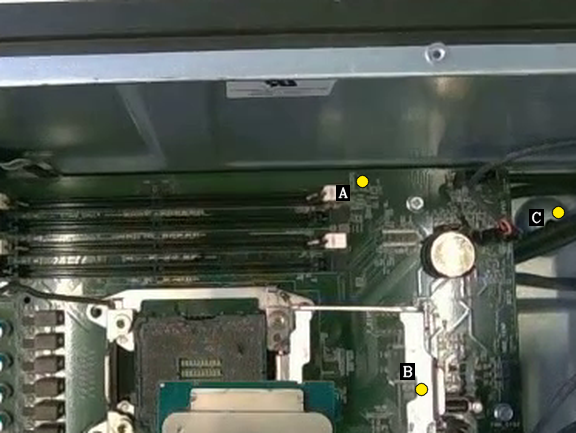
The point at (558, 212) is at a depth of 12.2 inches.
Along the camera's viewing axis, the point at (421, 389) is 9.2 inches out.
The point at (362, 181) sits 11.3 inches from the camera.
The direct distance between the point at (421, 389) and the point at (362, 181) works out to 3.9 inches.
